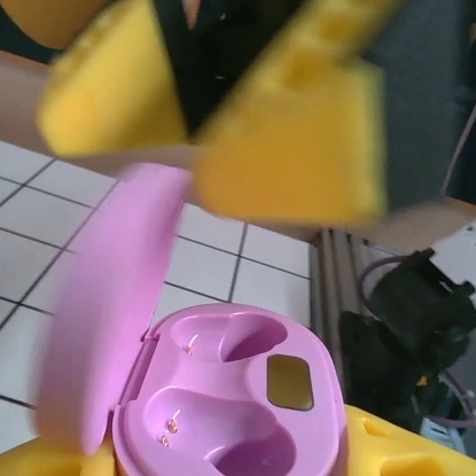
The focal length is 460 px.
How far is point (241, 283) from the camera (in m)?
0.56
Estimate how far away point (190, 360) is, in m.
0.09
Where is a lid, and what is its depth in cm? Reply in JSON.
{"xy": [109, 299], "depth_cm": 6.0}
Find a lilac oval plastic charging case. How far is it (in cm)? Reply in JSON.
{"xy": [219, 399], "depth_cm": 8.0}
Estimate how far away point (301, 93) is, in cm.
8.7
